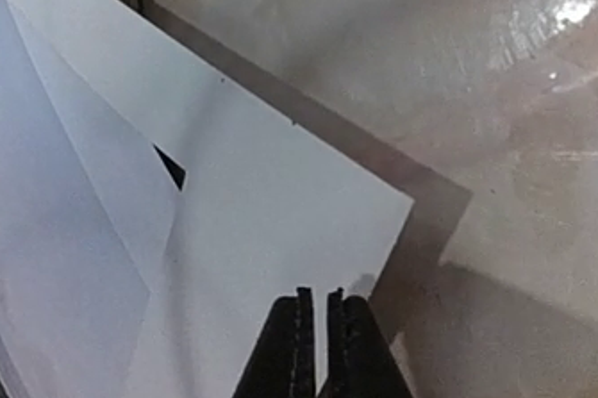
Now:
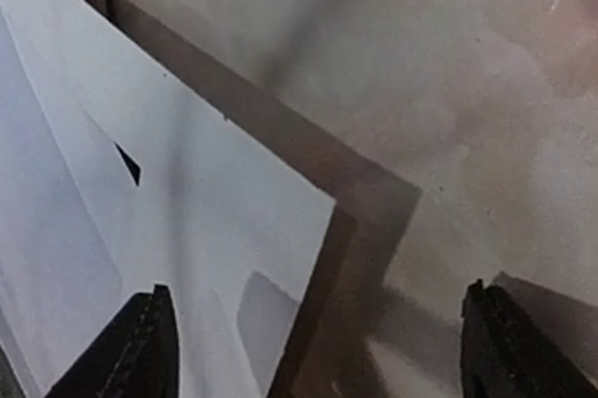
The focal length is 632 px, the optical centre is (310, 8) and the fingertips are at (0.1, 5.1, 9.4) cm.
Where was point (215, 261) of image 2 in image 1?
[267, 261]
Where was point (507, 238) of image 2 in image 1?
[552, 236]
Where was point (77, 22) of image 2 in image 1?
[107, 23]
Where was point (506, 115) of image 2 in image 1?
[556, 125]
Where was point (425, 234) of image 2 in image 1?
[474, 233]
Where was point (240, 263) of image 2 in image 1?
[297, 262]
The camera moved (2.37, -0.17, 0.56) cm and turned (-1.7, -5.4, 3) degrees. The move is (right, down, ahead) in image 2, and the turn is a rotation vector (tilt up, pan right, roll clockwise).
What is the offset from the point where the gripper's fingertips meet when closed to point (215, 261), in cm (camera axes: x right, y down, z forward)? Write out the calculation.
In image 1: (267, 261)
Lens distortion: large, but it mostly cancels out here
Without the rotation = (267, 261) rotated by (1.7, 5.4, -3) degrees = (339, 240)
Parallax in x = 339 - 215 = 124 px
Pixels from centre = 339 - 310 = 29 px
Depth = (focal length * move right - pixels from centre * move ahead) / parallax = (632 * 2.37 - 29 * 0.56) / 124 = (1497.84 - 16.24) / 124 = 1481.6 / 124 = 11.9 cm
Right of the camera ≈ -1.9 cm
Down from the camera ≈ 5.1 cm
Offset = (right, down, depth) - fingertips = (-1.9, 5.1, 11.9) - (0.1, 5.1, 9.4) = (-2.0, 0.0, 2.5) cm
Between the fingers? no
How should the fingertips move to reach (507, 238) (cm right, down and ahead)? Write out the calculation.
In image 1: (552, 236)
Lens distortion: too large to triangulate
Depth ≈ 9.4 cm
Right of the camera ≈ 3.2 cm
Down from the camera ≈ 3.7 cm
Offset = (right, down, depth) - fingertips = (3.2, 3.7, 9.4) - (0.1, 5.1, 9.4) = (3.1, -1.4, 0.0) cm
Between the fingers? maybe
